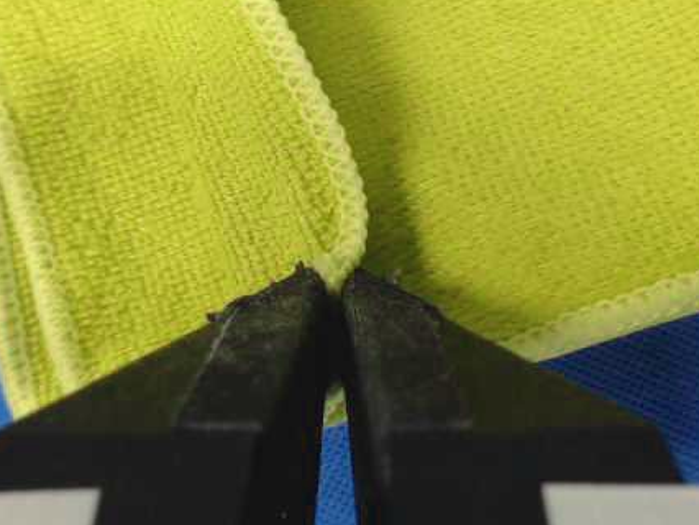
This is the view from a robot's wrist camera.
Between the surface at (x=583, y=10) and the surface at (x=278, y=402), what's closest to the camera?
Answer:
the surface at (x=278, y=402)
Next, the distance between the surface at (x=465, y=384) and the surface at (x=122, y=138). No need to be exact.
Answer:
0.08 m
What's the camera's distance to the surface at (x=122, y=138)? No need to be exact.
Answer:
0.16 m
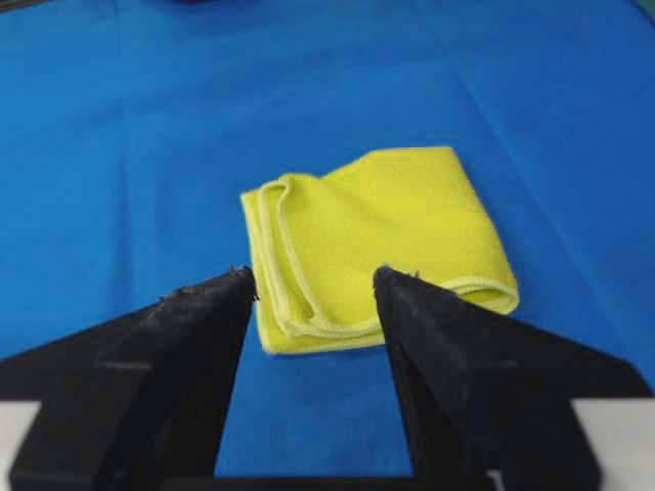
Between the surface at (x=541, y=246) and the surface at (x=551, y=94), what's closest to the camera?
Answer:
the surface at (x=541, y=246)
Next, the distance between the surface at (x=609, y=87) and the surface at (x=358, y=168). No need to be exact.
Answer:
0.22 m
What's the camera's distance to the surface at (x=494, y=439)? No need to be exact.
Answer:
0.08 m
